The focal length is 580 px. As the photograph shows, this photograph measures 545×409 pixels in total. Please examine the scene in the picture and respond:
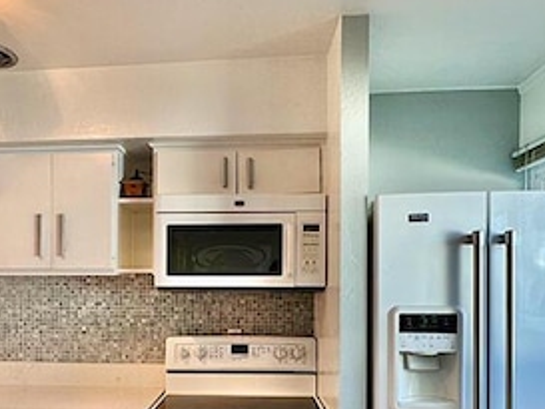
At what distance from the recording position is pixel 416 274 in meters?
2.16

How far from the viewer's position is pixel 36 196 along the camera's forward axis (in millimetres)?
2688

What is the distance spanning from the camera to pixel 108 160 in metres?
2.71

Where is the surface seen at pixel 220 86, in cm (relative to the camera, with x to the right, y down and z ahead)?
(-25, -51, 265)

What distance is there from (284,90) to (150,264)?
107cm

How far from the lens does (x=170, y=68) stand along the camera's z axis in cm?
266

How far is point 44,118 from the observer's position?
2.63 meters

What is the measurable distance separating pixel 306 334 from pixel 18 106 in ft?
5.82

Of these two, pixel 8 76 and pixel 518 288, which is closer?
pixel 518 288

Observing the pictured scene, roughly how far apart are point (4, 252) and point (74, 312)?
0.49m

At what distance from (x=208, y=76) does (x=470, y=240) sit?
1.31 m

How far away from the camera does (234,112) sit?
8.63ft

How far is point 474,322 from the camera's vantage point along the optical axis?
210cm

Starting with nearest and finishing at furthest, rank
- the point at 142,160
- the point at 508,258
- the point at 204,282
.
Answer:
1. the point at 508,258
2. the point at 204,282
3. the point at 142,160

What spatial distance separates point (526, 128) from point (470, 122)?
256 mm

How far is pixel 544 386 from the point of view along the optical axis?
2073 millimetres

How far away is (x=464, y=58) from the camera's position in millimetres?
2780

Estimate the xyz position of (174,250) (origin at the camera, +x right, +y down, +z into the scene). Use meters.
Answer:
(-0.45, 0.21, 2.56)

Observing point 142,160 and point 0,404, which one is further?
point 142,160

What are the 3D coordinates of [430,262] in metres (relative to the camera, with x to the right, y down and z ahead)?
(0.56, 0.22, 2.17)

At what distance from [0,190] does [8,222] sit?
0.16 m

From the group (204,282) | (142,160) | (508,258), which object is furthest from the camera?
(142,160)

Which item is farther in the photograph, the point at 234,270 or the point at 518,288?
the point at 234,270
